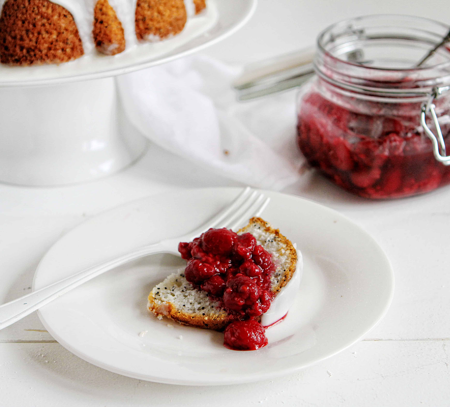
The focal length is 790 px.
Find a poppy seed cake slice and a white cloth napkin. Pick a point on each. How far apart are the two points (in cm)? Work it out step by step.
Poppy seed cake slice: pixel (201, 304), depth: about 39.8 cm
White cloth napkin: pixel (214, 121), depth: about 57.5 cm
Difference in the image plane: about 11.0 cm
Depth difference = 57.5 - 39.8 = 17.7 cm
Straight-line distance = sqrt(difference in the image plane^2 + depth difference^2) = sqrt(11.0^2 + 17.7^2) = 20.8 cm
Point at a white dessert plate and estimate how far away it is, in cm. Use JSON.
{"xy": [200, 352], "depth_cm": 37.2}
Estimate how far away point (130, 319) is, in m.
0.392
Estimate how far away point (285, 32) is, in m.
0.721
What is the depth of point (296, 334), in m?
0.381
